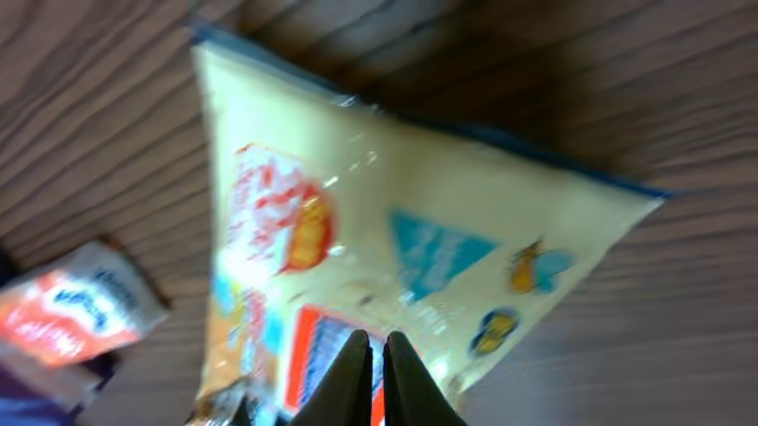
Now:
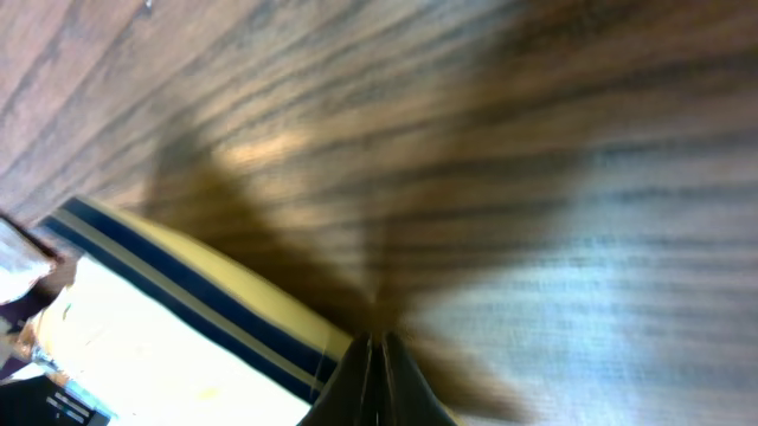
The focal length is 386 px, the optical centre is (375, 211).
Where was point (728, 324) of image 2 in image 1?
[610, 308]
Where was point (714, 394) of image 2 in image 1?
[610, 351]
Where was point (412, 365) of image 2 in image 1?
on the gripper
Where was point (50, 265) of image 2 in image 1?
[154, 316]
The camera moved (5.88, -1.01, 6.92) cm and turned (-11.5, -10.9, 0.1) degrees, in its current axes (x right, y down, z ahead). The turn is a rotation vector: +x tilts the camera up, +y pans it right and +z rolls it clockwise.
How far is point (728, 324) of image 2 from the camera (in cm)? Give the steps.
Match in image 1: (610, 308)
Lens distortion: small
Corrected for the turn = (610, 308) rotated by (11.5, 10.9, -0.1) degrees = (715, 236)
Shift in y = 236 − 324 = -88 px
Pixels from centre = 236 − 211 = 25 px
Depth = (focal length × move down − pixels from centre × move ahead) ÷ shift = (386 × (-1.01) − 25 × 6.92) ÷ (-88) = (-389.86 − 173) ÷ (-88) = -562.86 ÷ (-88) = 6.4 cm
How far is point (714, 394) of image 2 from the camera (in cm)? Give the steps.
Match in image 1: (610, 351)
Lens distortion: small
Corrected for the turn = (610, 351) rotated by (11.5, 10.9, -0.1) degrees = (708, 281)
Shift in y = 281 − 394 = -113 px
Pixels from centre = 281 − 211 = 70 px
Depth = (focal length × move down − pixels from centre × move ahead) ÷ shift = (386 × (-1.01) − 70 × 6.92) ÷ (-113) = (-389.86 − 484.4) ÷ (-113) = -874.26 ÷ (-113) = 7.7 cm
